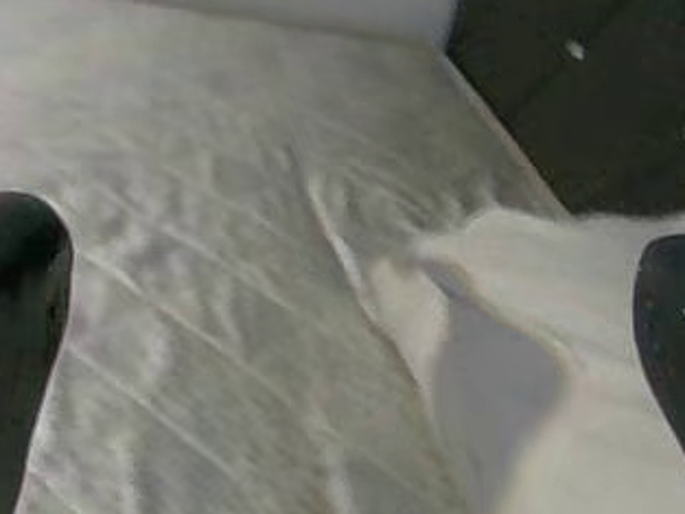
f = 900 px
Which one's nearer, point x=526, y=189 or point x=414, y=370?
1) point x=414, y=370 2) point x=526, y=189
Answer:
1
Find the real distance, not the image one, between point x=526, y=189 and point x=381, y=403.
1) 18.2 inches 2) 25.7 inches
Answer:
1
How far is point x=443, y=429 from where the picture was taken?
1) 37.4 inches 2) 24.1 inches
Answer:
2
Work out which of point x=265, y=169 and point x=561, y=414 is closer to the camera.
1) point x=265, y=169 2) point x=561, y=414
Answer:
2
